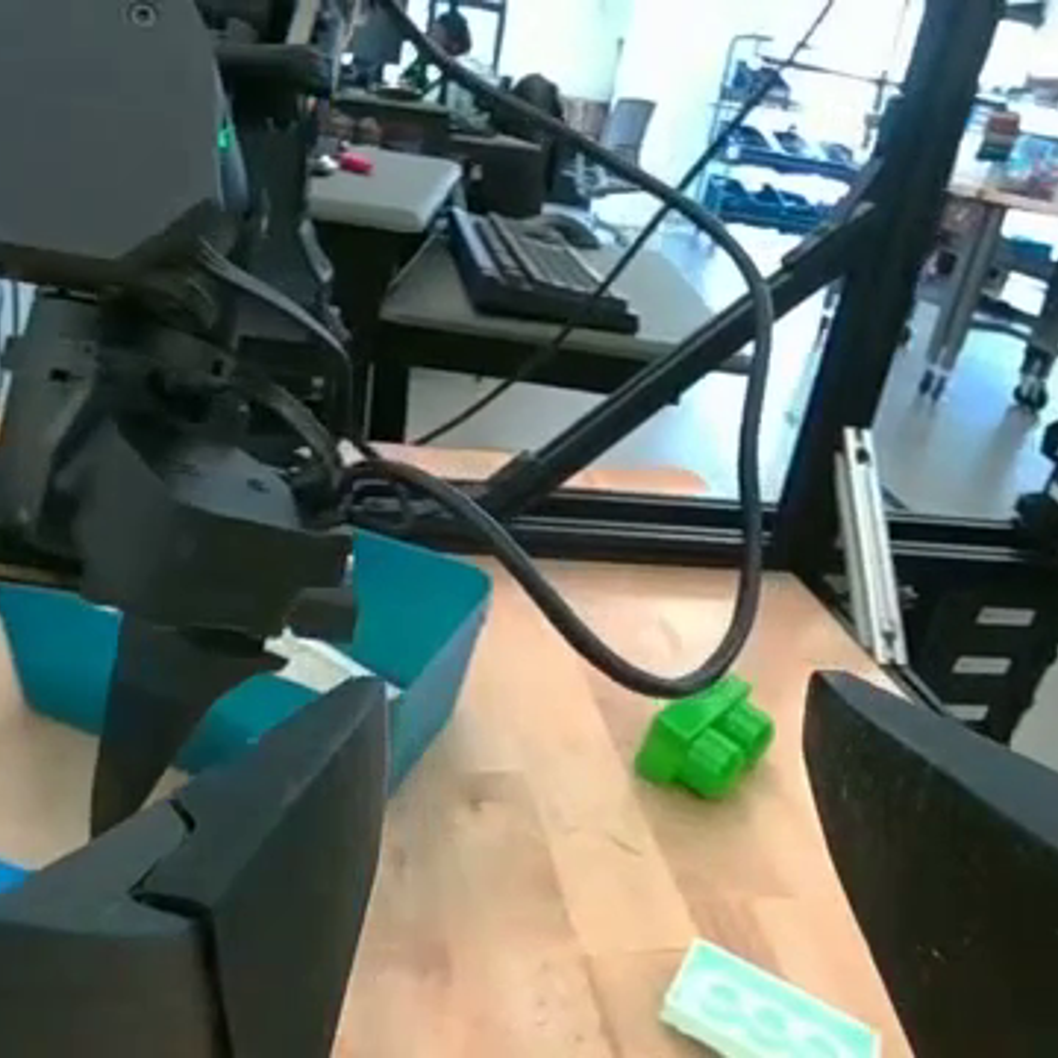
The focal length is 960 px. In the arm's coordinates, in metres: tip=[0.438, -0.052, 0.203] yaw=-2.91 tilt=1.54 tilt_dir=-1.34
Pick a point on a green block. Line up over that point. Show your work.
Green block: at (712, 733)
Going straight down, the gripper lands: below the picture
Error right in the picture ≈ 0.104 m
Error up in the picture ≈ 0.260 m
Picture right, in the arm's axes = (cos(yaw), sin(yaw)) = (cos(-2.91), sin(-2.91)) = (-0.973, -0.230)
Picture up, in the arm's axes = (-sin(yaw), cos(yaw)) = (0.230, -0.973)
Move = error right · picture right + error up · picture up = 0.104 · (-0.973, -0.230) + 0.260 · (0.230, -0.973) = (-0.041, -0.277) m
Target = tip + move = (0.438, -0.052) + (-0.041, -0.277) = (0.397, -0.329) m
Length of the move = √((-0.041)² + (-0.277)²) = 0.280 m
Lined up already (within 0.02 m)? 0.280 ≥ 0.02, so no
